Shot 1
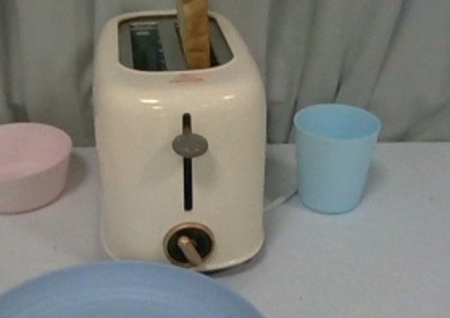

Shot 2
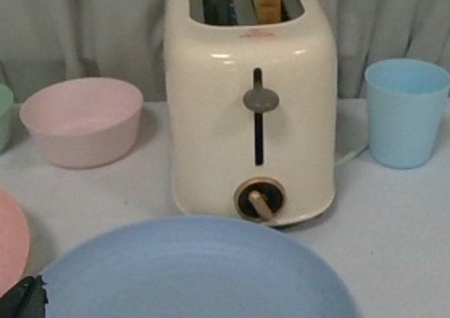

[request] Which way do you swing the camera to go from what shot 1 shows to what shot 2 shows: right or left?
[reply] left
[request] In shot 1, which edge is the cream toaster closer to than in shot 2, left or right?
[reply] left
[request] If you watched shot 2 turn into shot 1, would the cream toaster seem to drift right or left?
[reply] left
